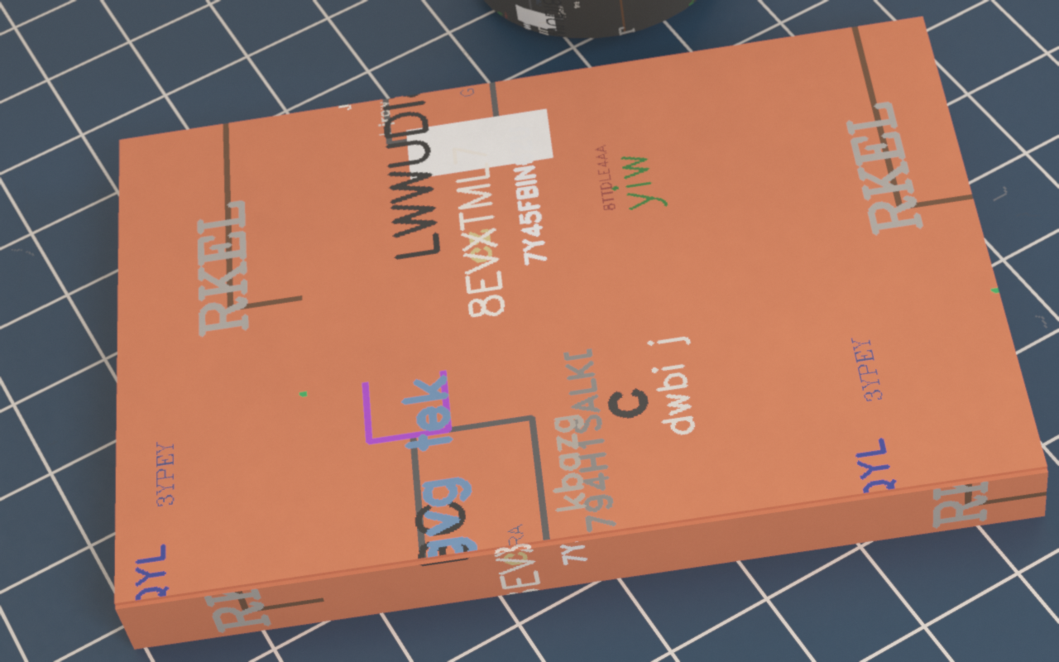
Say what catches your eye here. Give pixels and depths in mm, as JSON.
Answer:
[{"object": "book", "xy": [556, 337], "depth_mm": 605}]

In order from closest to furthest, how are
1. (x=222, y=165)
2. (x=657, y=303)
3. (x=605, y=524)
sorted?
1. (x=605, y=524)
2. (x=657, y=303)
3. (x=222, y=165)

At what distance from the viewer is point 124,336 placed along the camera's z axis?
622 mm

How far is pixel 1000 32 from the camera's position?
2.217 feet

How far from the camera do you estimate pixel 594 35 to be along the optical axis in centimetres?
68.3

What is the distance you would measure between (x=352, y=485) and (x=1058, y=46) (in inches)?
9.11

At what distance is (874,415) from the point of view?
1.902 feet

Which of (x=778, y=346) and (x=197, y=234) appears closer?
(x=778, y=346)

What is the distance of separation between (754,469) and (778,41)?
5.39 inches

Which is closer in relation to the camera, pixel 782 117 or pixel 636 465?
pixel 636 465

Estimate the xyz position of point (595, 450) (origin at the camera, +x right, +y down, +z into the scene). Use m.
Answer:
(0.015, 0.028, 0.583)

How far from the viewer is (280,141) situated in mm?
657

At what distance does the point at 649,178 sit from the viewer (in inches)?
24.93

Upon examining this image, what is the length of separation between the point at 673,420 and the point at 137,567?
129 millimetres

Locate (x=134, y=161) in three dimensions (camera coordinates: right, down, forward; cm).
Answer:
(-10.4, -4.5, 65.9)

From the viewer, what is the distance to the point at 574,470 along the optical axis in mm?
580

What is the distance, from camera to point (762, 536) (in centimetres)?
57.5

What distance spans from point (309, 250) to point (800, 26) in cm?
15.4
